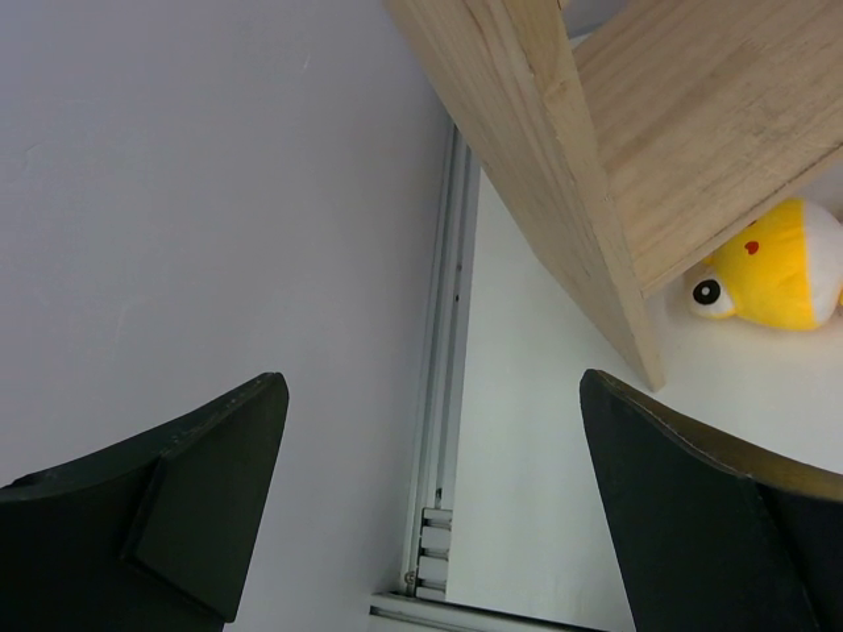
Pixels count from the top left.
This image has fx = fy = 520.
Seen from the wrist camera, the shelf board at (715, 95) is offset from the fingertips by eighteen centimetres to the right.
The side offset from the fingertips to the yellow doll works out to twenty-seven centimetres to the right.
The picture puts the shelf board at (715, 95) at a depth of thirty-three centimetres.
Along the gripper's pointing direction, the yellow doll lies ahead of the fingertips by twenty-one centimetres.
